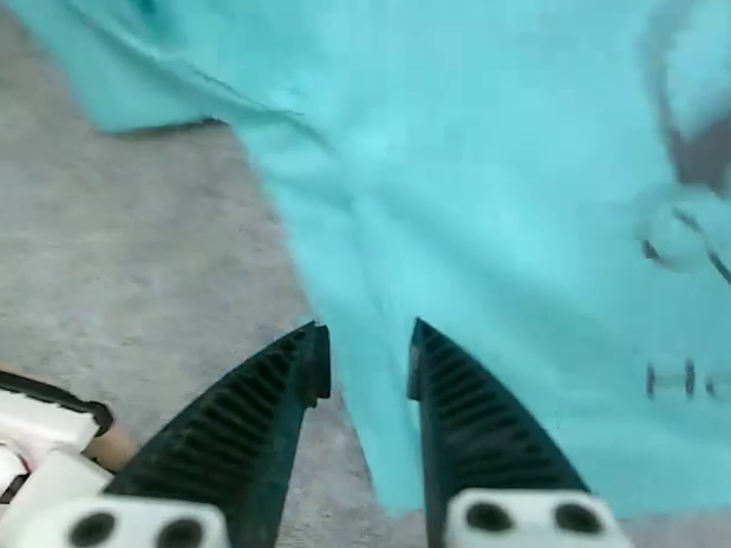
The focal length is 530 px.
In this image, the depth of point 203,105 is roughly 17.2 cm.
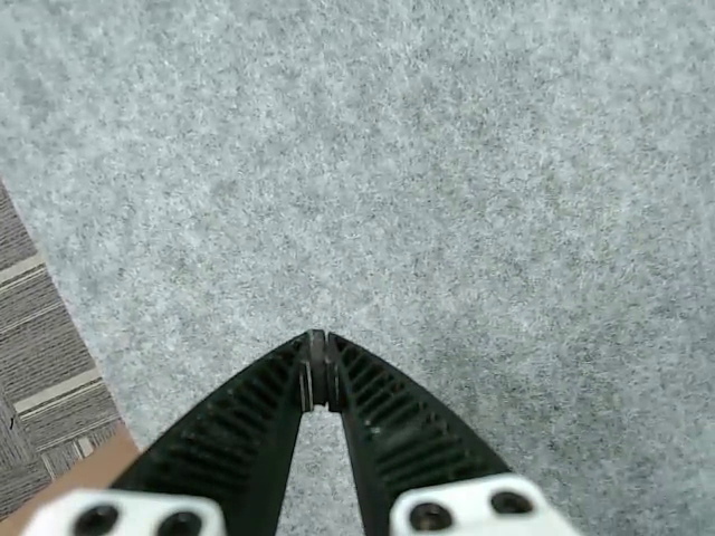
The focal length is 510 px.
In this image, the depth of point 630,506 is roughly 19.1 cm.
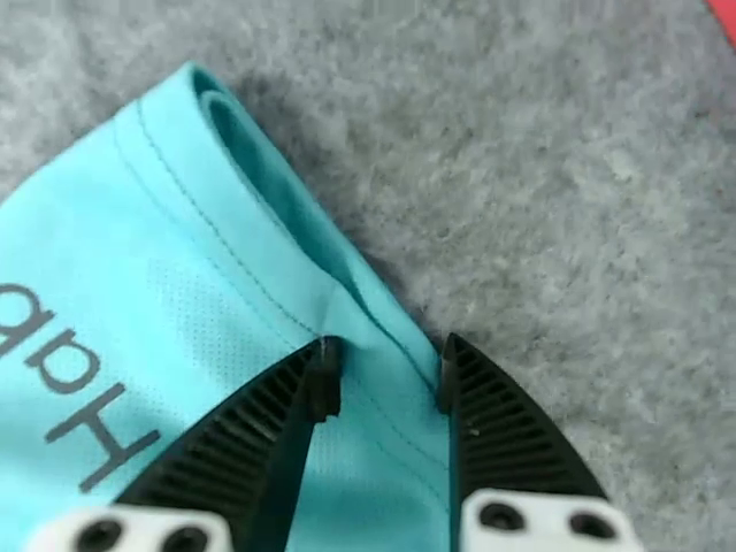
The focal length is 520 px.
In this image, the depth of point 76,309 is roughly 12.8 cm.
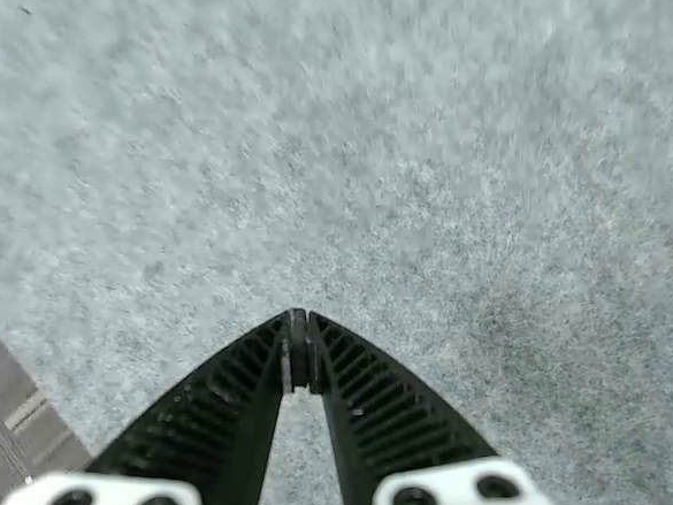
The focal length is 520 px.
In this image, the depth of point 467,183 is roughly 21.3 cm.
